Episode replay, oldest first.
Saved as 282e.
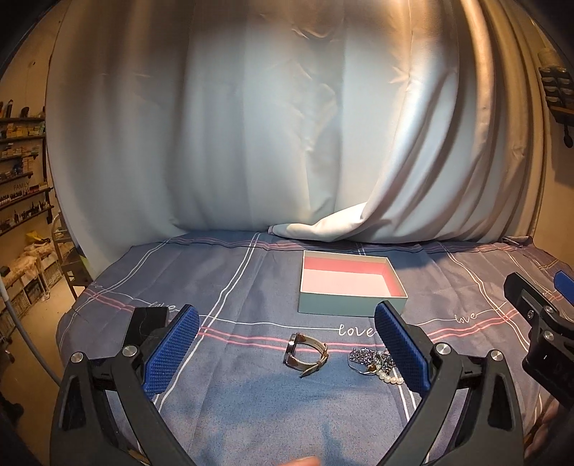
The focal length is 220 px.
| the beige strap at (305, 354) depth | 286 millimeters |
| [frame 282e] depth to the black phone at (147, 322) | 304 millimeters |
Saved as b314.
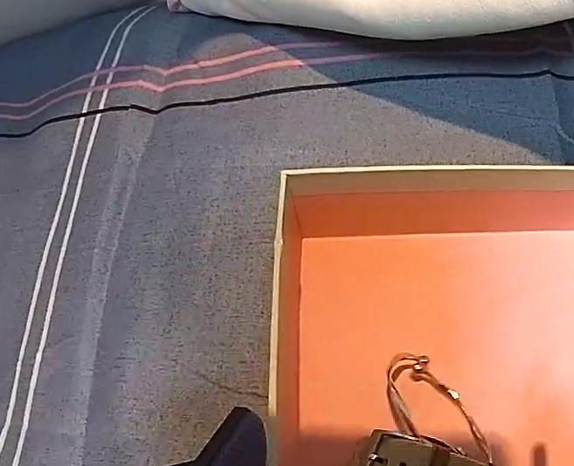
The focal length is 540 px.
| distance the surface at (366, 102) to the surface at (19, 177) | 222 millimeters |
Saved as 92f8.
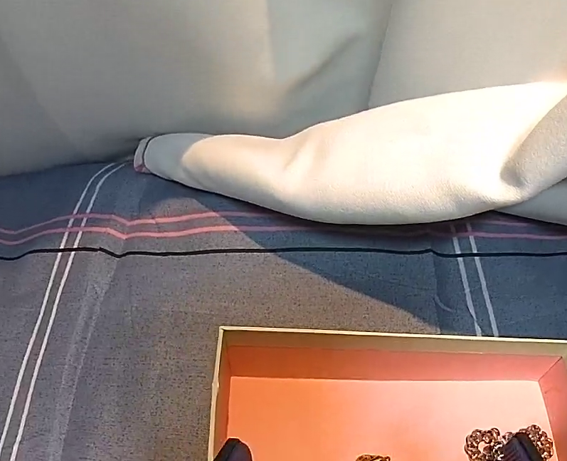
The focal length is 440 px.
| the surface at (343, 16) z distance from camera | 277 millimeters |
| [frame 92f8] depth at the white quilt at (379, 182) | 215 millimeters |
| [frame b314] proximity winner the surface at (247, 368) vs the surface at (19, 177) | The surface at (247, 368) |
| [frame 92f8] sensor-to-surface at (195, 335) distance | 258 millimeters |
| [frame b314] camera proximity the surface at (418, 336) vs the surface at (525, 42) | The surface at (418, 336) |
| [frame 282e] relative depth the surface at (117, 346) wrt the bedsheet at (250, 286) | -196 millimeters |
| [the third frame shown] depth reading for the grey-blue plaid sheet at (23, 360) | 250 millimeters |
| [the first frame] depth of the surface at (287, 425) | 178 millimeters |
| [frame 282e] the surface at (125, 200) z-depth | 496 millimeters |
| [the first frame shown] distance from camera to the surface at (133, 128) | 406 millimeters |
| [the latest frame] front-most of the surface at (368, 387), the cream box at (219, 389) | The cream box at (219, 389) |
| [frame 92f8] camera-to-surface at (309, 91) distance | 324 millimeters |
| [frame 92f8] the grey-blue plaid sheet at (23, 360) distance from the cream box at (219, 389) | 164 millimeters |
